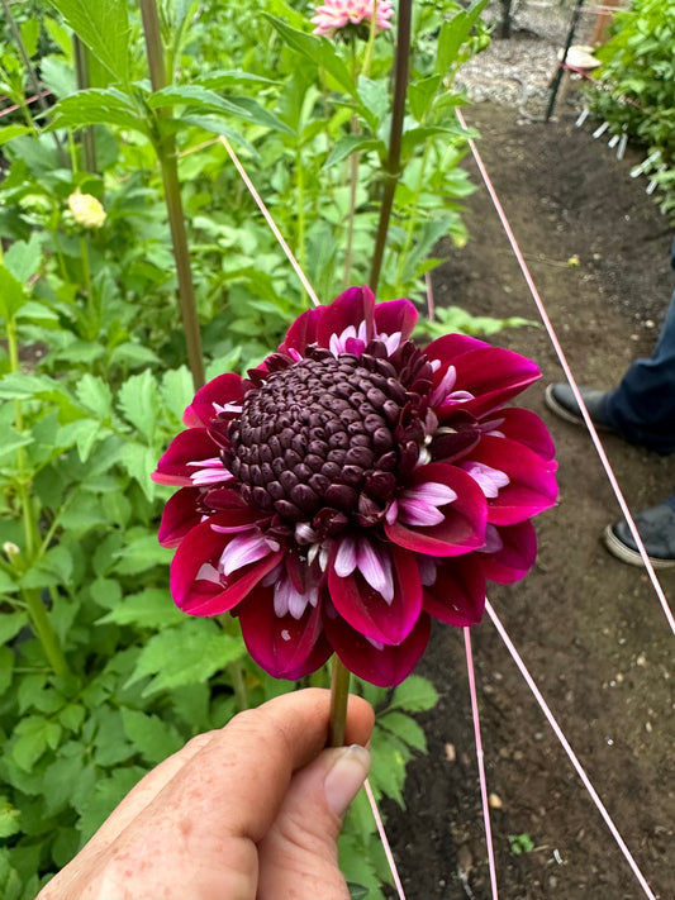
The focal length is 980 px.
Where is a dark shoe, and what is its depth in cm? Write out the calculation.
Position in the image: (571, 408)
Edge pixels: (546, 393), (613, 429)
Size in pixels = sqrt((613 - 546)^2 + (429 - 393)^2) = 76 px
Real size: about 13.7 cm
Distance from the camera = focal length * real size / size in pixels = 980 * 13.7 / 76 = 176.7 cm
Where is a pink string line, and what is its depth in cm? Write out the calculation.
Position in the image: (270, 222)
Edge pixels: (222, 137), (318, 305)
Size in pixels = sqrt((318 - 222)^2 + (305 - 137)^2) = 193 px
Real size: about 16.9 cm
Distance from the camera = focal length * real size / size in pixels = 980 * 16.9 / 193 = 85.8 cm
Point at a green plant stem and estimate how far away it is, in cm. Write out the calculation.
Position in the image: (32, 528)
Edge pixels: (9, 320), (55, 672)
Size in pixels = sqrt((55 - 9)^2 + (672 - 320)^2) = 355 px
Real size: about 32.1 cm
Distance from the camera = focal length * real size / size in pixels = 980 * 32.1 / 355 = 88.6 cm
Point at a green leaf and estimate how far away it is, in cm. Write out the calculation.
Position in the image: (214, 104)
Edge pixels: (155, 91), (289, 128)
Size in pixels = sqrt((289 - 155)^2 + (128 - 91)^2) = 139 px
Real size: about 8.7 cm
Distance from the camera = focal length * real size / size in pixels = 980 * 8.7 / 139 = 61.3 cm
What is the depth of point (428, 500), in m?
0.499
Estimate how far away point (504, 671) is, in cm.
128.3
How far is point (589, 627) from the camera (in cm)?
136.0
